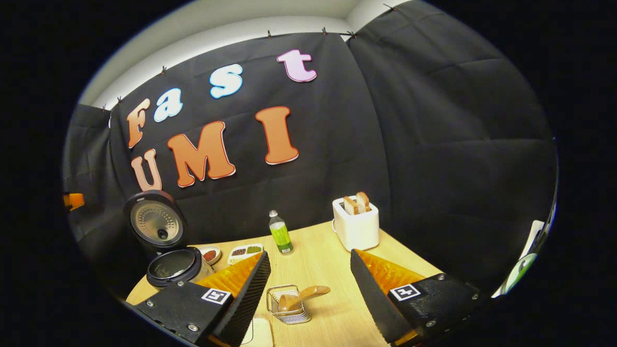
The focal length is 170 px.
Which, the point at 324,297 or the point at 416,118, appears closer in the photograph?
the point at 324,297

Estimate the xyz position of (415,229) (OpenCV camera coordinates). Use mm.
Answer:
(623, 362, 774)

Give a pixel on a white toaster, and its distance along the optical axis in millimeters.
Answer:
[356, 224], 482 millimeters

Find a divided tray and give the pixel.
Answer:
(246, 252)

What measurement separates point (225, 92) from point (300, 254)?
3.140 ft

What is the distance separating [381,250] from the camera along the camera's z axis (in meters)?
0.47

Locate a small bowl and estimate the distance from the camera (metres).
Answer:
(209, 255), 0.609 metres

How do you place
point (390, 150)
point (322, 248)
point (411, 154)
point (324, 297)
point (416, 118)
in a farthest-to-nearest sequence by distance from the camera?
point (390, 150), point (411, 154), point (416, 118), point (322, 248), point (324, 297)

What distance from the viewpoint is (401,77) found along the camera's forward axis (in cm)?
64.0

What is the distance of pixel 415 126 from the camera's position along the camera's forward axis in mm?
683

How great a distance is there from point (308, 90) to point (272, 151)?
427 millimetres

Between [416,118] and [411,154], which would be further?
[411,154]

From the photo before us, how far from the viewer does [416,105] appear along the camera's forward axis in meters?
0.63

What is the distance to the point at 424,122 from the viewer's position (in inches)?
24.62

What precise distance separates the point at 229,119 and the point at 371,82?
2.852 feet

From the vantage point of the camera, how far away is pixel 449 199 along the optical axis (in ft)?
1.85

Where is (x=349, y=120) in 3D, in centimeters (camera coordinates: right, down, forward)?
(22.4, -33.2, 86.4)

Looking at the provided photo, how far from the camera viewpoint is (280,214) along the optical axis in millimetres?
867

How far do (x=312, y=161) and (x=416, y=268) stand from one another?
27.96 inches

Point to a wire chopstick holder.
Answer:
(284, 305)

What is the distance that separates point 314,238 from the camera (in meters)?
0.68

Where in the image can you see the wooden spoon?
[306, 294]

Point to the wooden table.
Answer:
(332, 321)
